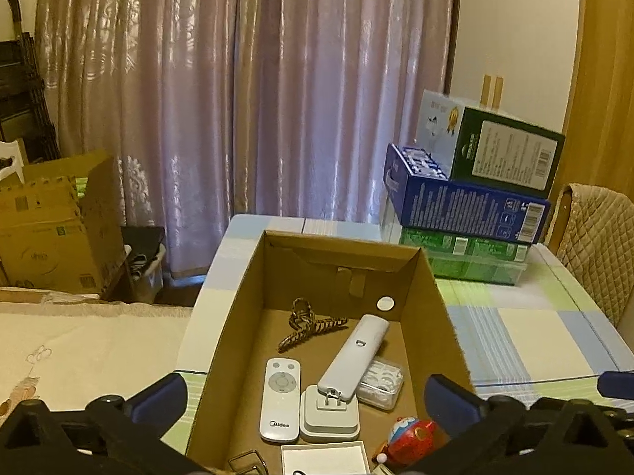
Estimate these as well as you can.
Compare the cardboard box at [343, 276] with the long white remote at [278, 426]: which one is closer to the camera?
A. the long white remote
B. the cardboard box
A
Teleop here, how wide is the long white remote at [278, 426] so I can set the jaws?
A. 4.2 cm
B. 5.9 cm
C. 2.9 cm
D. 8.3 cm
A
